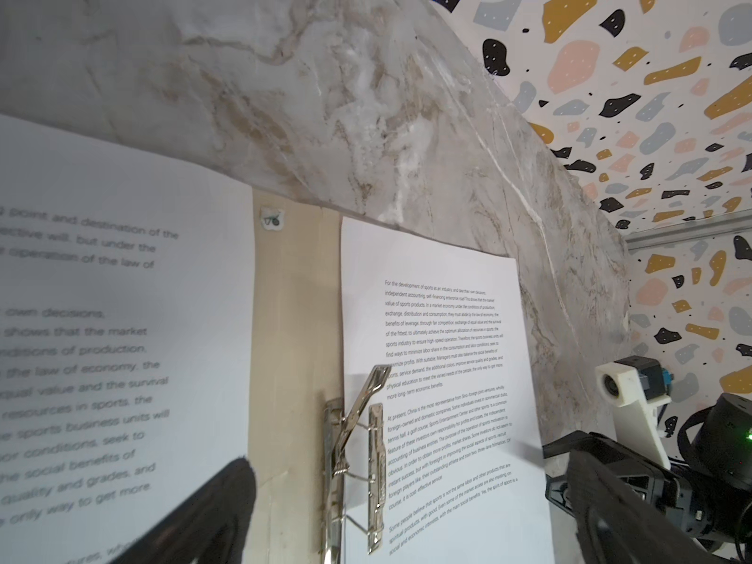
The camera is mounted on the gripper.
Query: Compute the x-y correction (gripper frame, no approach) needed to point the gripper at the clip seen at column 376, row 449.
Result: Left: 1.8 centimeters; down: 6.0 centimeters.
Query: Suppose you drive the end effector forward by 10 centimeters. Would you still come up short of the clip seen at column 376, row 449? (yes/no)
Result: No.
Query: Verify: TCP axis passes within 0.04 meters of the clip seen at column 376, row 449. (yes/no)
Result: No.
